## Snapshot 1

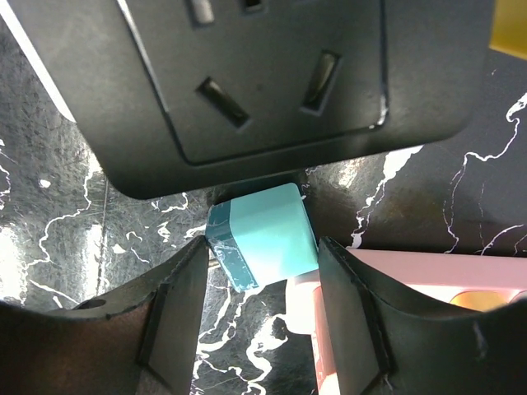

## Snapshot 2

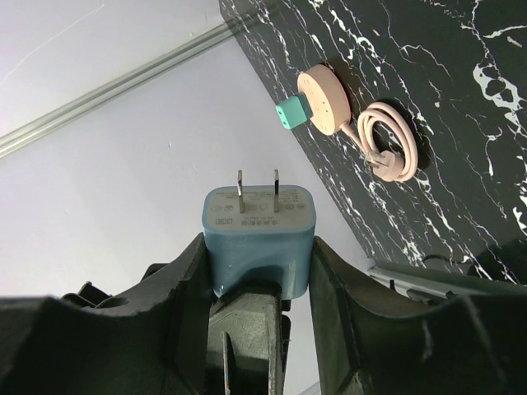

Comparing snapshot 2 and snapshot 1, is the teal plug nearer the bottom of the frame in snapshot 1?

Yes.

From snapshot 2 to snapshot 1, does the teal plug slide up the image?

No.

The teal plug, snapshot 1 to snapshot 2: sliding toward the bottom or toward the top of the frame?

Toward the top.

